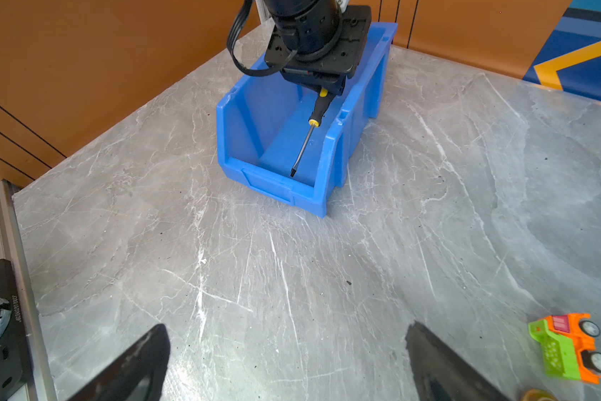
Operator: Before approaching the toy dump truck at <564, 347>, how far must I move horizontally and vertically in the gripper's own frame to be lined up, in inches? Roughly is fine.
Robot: 9 right, 4 down
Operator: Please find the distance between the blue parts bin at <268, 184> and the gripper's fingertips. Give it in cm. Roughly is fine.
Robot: 21
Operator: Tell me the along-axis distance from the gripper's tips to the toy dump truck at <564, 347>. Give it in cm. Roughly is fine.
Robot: 5
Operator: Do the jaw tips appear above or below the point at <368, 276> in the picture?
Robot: below
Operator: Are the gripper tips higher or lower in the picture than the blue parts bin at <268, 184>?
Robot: lower
